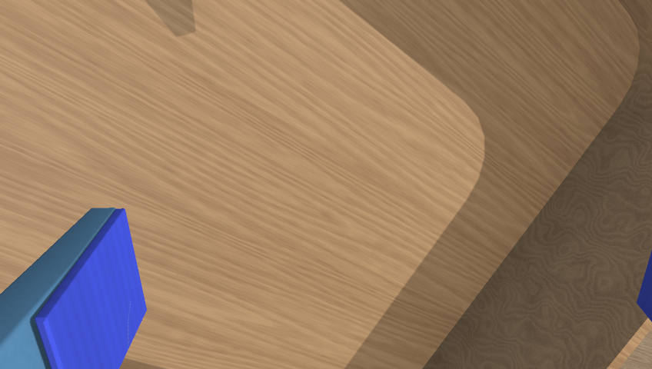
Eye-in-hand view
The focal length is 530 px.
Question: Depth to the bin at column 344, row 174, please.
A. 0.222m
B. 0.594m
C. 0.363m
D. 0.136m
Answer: A.

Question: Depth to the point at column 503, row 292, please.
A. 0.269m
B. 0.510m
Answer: A.

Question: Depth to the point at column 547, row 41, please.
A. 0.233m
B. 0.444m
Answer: A.

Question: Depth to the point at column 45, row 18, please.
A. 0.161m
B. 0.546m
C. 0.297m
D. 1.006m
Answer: A.

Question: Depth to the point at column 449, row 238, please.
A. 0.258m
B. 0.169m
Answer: A.

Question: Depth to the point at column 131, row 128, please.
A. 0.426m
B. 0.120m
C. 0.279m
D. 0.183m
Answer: D.

